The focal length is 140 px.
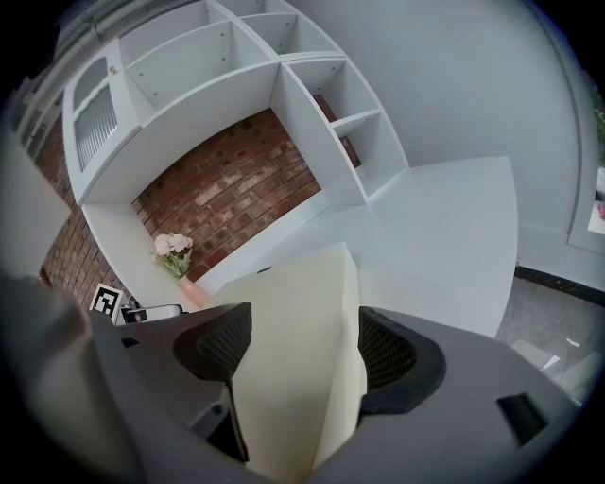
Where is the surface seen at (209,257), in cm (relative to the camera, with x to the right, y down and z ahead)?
(-42.3, 8.6, 57.0)

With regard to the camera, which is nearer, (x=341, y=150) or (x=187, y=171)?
(x=341, y=150)

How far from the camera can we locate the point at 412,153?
17.92 inches

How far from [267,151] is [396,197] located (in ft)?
1.81

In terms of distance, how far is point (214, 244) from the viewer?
22.43 inches

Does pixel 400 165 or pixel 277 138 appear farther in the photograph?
pixel 277 138

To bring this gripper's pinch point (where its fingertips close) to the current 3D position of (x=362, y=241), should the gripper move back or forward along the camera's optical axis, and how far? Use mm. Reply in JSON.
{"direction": "forward", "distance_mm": 196}

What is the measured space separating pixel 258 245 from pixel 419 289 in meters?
0.53

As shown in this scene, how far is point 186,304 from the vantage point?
41.3 cm

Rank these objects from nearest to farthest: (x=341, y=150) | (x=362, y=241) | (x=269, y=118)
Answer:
(x=362, y=241) < (x=341, y=150) < (x=269, y=118)

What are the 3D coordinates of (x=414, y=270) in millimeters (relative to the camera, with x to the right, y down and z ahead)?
(162, 48, 177)

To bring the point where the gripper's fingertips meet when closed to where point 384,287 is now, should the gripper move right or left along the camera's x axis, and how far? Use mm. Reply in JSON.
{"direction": "right", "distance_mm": 124}

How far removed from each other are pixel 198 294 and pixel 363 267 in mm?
556

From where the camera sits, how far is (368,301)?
0.19 meters

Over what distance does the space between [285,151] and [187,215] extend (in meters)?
0.52

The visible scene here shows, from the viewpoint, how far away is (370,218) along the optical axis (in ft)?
1.17

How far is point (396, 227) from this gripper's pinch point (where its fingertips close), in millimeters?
273

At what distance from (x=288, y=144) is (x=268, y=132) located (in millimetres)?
106

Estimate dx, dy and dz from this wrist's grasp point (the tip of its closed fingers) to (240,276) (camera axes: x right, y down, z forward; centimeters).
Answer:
(-23.9, 9.5, 41.2)

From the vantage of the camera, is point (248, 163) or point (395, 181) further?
point (248, 163)

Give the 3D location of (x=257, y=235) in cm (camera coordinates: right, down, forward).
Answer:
(-18.6, -1.0, 55.7)

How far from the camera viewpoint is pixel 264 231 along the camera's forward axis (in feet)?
1.85

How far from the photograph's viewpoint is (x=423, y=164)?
1.424 ft

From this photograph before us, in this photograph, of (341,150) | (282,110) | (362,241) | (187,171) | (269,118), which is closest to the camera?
(362,241)

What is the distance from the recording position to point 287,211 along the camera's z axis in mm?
659

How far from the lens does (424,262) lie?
0.18 metres

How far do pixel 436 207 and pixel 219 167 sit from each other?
0.74 m
